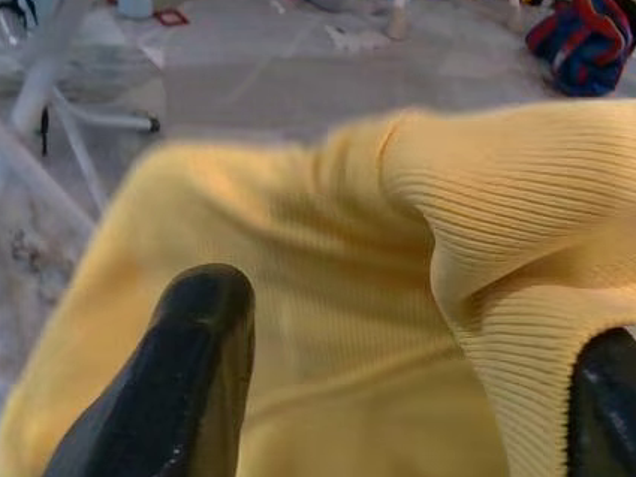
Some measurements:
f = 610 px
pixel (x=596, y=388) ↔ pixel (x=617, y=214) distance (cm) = 2.6
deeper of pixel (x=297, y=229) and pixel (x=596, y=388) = pixel (x=297, y=229)
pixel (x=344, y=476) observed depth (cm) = 13.7
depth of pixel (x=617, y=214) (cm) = 8.0
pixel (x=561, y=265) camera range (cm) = 8.4
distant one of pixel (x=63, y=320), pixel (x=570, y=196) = pixel (x=63, y=320)
